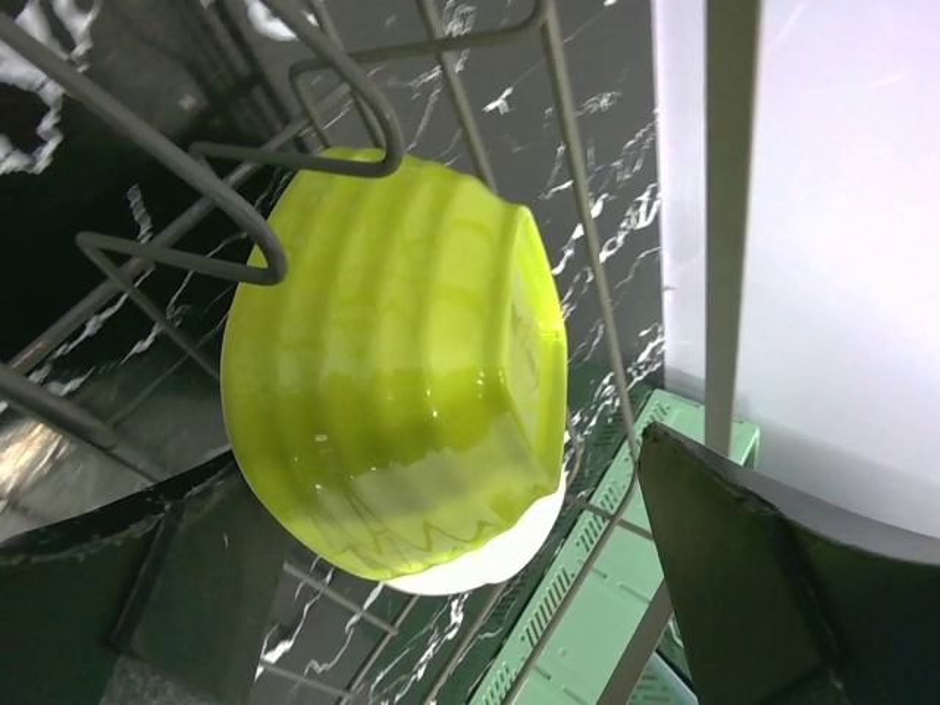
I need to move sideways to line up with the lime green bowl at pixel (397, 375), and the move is 1.1 centimeters to the left.
